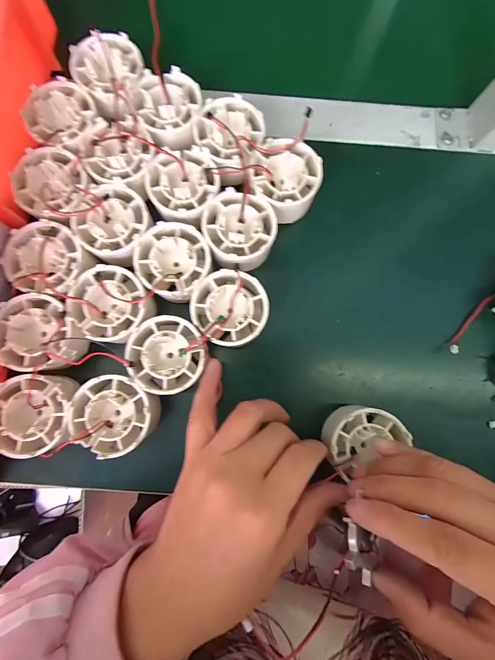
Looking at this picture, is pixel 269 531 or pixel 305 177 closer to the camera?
pixel 269 531

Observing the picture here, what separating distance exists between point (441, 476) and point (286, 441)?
0.079m

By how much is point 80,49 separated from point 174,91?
74 mm

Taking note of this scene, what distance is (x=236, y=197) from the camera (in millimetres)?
219

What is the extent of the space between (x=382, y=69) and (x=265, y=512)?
822 mm

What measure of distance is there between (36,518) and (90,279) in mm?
799

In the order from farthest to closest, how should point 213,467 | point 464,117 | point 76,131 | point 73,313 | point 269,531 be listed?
point 464,117, point 76,131, point 73,313, point 213,467, point 269,531

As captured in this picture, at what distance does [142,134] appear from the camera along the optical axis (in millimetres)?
226

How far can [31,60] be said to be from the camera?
0.232 metres

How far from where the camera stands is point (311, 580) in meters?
0.269

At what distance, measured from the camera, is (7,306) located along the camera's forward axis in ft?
0.669

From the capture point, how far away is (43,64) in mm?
247

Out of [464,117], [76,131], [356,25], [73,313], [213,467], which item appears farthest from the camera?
[356,25]

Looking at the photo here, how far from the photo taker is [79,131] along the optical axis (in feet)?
0.742

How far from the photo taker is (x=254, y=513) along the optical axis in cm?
14.3

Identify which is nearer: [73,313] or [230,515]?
[230,515]

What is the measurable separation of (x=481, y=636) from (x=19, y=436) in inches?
10.41

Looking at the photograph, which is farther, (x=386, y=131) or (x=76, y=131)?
(x=386, y=131)

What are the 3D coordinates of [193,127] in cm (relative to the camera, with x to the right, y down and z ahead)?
(-3.9, -14.7, 22.2)

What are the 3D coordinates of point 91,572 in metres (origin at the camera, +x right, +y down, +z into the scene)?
(-0.098, 0.152, 0.191)

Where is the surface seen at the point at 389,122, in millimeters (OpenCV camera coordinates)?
(129, -187, 276)

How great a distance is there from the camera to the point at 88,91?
0.738ft

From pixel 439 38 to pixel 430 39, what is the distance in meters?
0.015
